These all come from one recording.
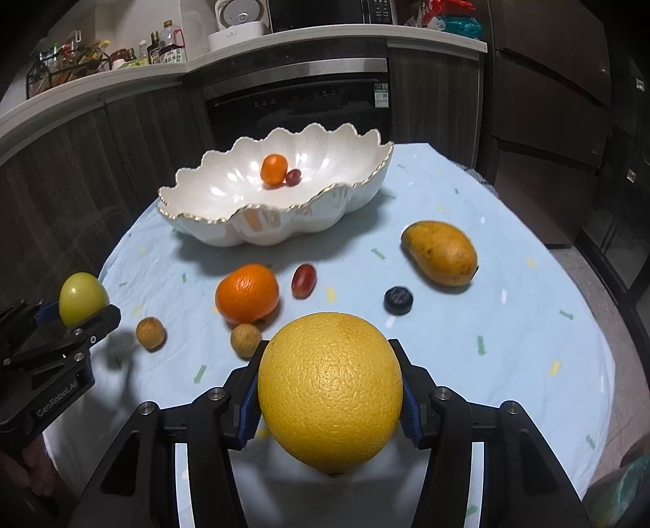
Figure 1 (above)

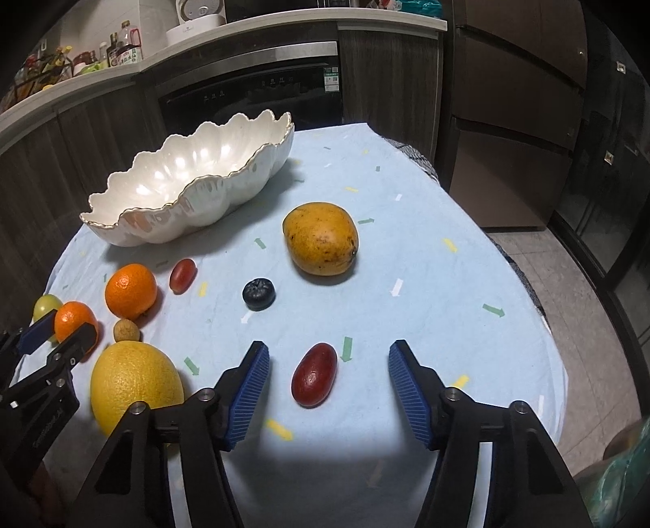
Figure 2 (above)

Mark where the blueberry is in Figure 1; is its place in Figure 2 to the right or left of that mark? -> left
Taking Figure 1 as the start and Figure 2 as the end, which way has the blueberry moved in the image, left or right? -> left
